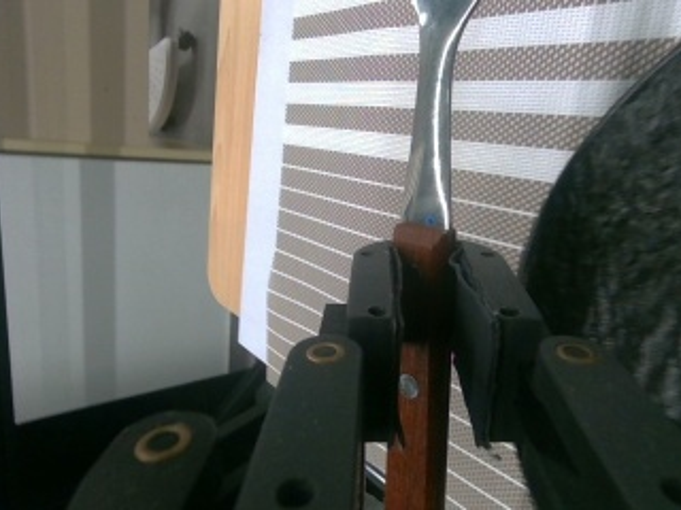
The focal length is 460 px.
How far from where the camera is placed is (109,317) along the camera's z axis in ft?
4.028

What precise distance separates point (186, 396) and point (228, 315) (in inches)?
12.34

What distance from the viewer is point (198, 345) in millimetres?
1380

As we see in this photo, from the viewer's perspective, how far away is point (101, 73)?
1126mm

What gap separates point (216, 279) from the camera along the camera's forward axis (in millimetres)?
401

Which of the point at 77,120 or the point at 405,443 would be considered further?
the point at 77,120

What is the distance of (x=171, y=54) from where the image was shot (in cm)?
162.5

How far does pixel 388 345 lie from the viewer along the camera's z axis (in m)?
0.075

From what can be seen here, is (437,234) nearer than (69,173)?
Yes

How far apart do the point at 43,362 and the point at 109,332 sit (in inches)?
5.94

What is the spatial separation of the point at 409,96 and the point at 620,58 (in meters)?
0.085

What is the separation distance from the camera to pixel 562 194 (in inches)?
5.07

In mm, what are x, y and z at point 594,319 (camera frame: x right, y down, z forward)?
(74, 19, 129)

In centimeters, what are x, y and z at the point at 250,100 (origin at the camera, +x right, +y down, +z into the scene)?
(-6.1, -10.6, 32.2)

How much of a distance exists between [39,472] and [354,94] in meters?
1.065

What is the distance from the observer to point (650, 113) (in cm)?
11.2

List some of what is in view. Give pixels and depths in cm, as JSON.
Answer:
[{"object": "wooden handle", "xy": [416, 319], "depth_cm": 9.2}]

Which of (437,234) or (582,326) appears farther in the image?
(582,326)
